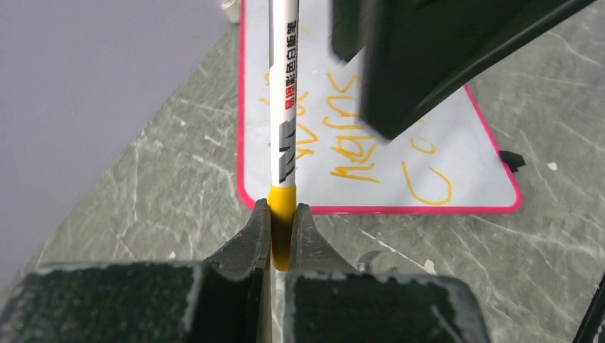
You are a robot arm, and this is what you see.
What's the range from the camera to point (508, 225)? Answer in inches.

12.9 in

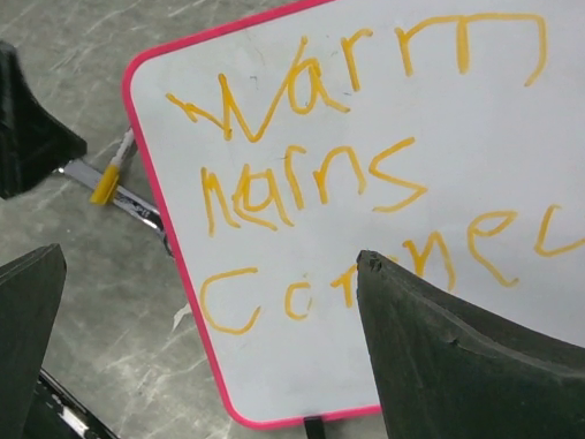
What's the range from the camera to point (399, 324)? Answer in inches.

4.6 in

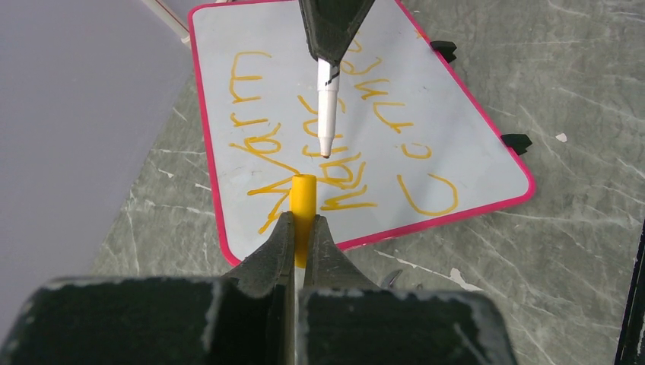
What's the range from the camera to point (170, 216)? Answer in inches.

21.2 in

